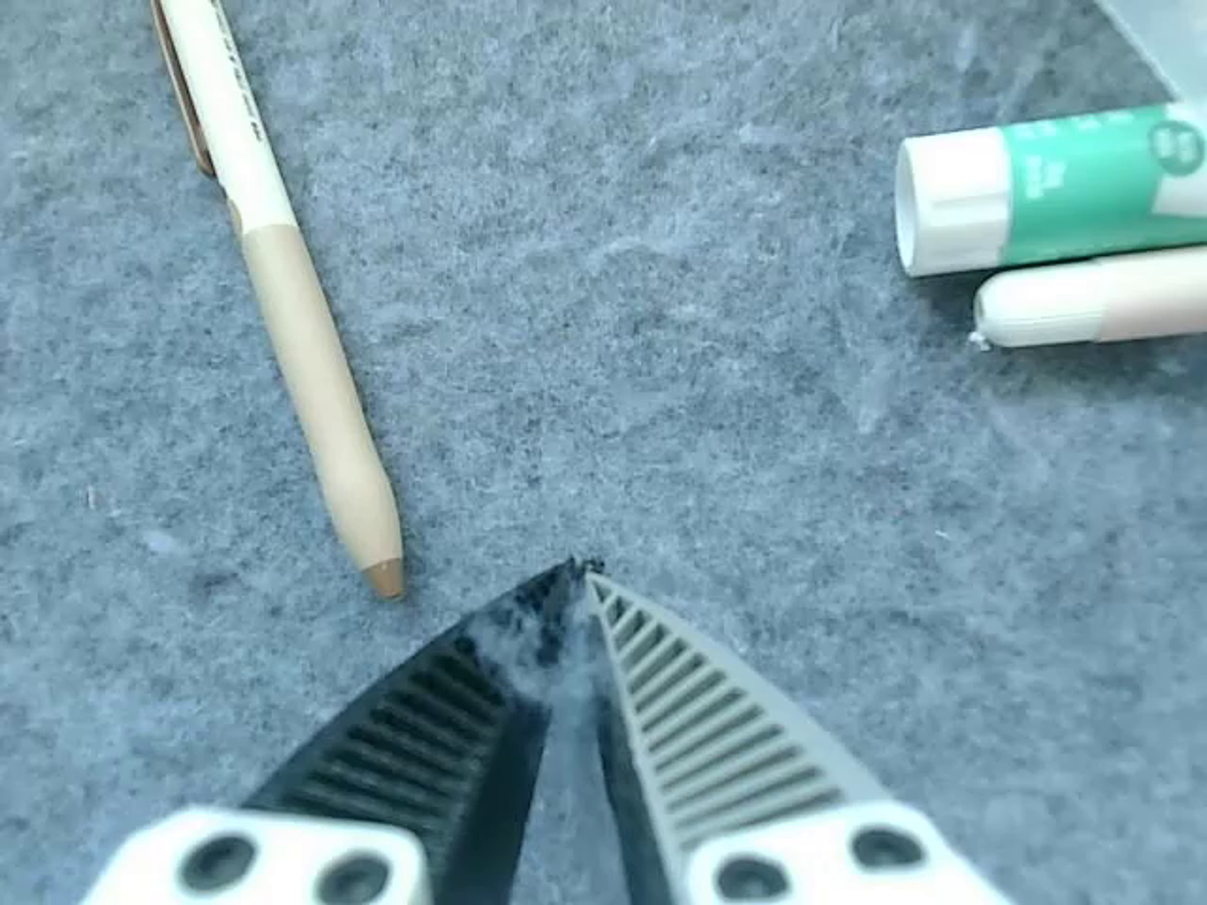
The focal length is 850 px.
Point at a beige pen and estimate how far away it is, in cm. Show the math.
Position in the image: (285, 312)
Endpoints: (259, 303), (320, 282)
Size in pixels = √((320 − 259)² + (303 − 282)²) = 65 px
Actual size ≈ 1.1 cm
Depth = focal length × actual size / size in pixels = 850 × 1.1 / 65 = 14.4 cm
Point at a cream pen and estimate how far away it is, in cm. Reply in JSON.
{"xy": [1094, 304], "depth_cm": 12.0}
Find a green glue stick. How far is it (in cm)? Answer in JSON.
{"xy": [1047, 185], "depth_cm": 11.9}
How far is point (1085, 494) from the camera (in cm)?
12.0
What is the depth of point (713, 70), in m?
0.138
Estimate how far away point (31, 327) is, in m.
0.163
